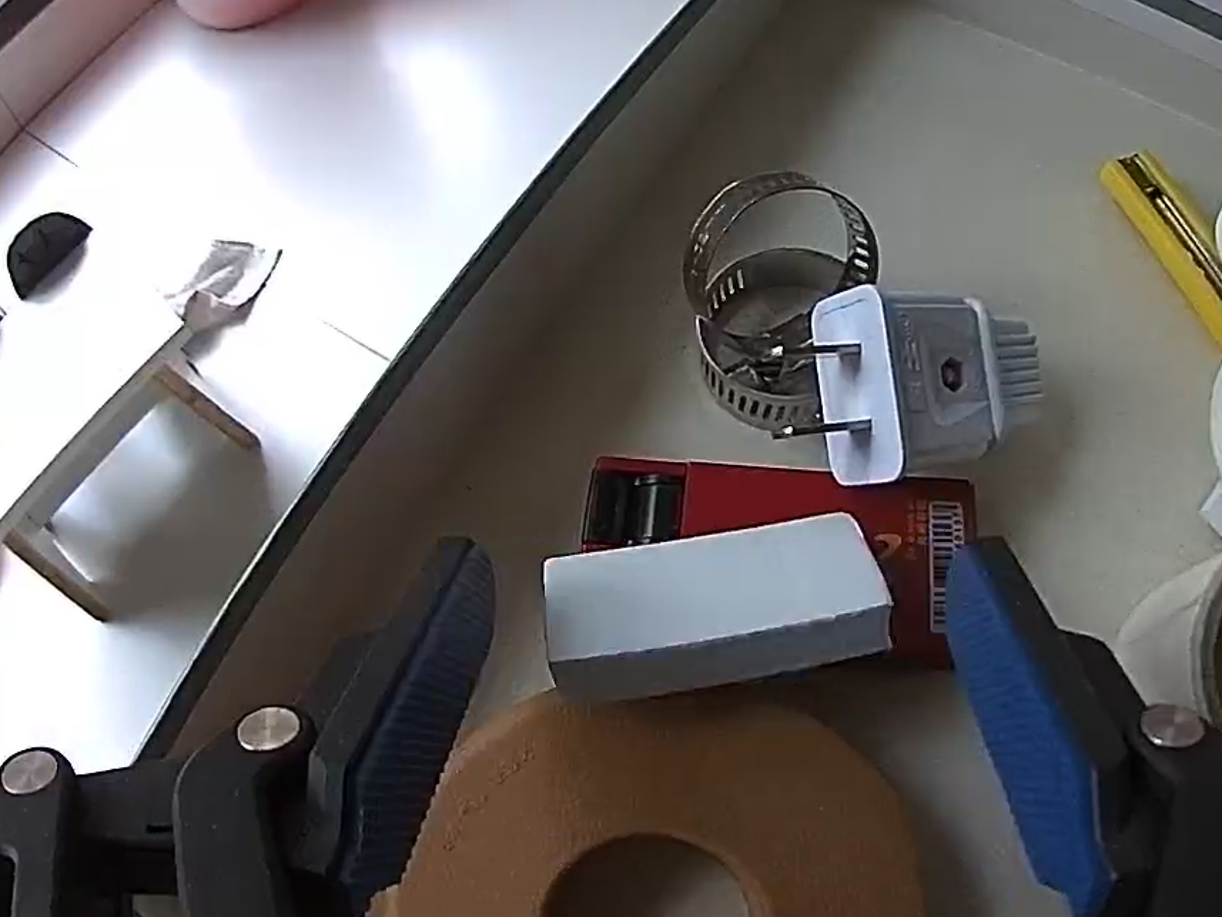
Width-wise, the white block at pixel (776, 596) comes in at 1in.
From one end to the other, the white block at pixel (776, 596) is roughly 2in.
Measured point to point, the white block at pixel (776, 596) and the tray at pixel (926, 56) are 6in apart.
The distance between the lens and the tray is 9in.
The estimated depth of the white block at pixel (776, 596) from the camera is 5in.
